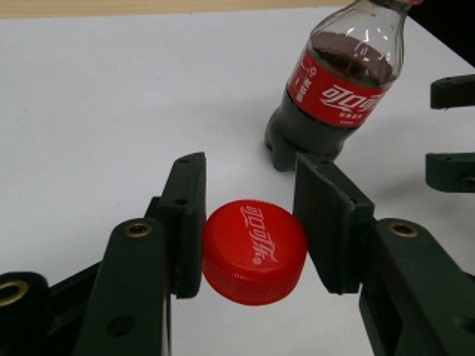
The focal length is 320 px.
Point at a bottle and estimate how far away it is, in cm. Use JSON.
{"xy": [348, 70], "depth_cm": 19.3}
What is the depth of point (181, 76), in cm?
31.3
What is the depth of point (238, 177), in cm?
25.6
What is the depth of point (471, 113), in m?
0.406
